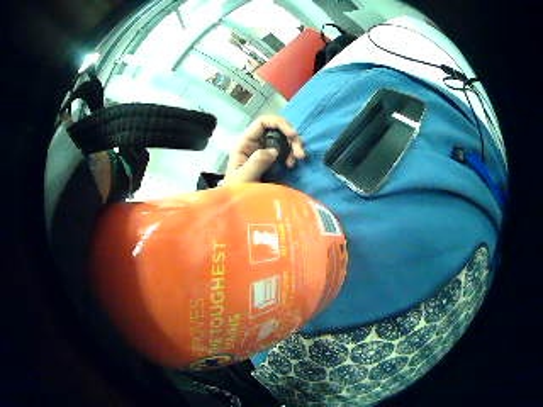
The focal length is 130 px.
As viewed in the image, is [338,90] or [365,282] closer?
[365,282]

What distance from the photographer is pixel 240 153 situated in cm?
16.5

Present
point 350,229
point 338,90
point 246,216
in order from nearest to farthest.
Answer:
point 246,216, point 350,229, point 338,90

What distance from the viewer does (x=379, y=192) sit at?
0.315 ft

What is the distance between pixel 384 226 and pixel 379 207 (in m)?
0.02

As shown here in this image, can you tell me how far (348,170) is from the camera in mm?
120

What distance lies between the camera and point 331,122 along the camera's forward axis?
0.15 meters

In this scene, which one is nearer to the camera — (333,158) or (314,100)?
(333,158)

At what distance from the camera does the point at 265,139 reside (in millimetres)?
161

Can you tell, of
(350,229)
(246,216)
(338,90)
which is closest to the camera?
(246,216)

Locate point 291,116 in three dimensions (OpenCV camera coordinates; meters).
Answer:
(0.030, -0.158, 0.227)

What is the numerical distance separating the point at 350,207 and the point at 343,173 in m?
0.04

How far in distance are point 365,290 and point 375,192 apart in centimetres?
8.8

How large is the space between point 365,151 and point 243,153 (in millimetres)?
149

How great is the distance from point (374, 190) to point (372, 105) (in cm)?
11.3

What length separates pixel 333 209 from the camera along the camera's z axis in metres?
0.12

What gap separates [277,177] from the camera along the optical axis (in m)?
0.20

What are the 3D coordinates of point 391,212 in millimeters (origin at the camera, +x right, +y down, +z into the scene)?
(100, 15, 85)

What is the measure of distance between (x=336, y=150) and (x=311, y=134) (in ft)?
0.17

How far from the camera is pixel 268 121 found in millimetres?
153

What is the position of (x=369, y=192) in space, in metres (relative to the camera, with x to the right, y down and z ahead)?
(0.085, -0.003, 0.100)

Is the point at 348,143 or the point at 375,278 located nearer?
the point at 375,278

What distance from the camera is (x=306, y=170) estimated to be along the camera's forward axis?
0.545 feet
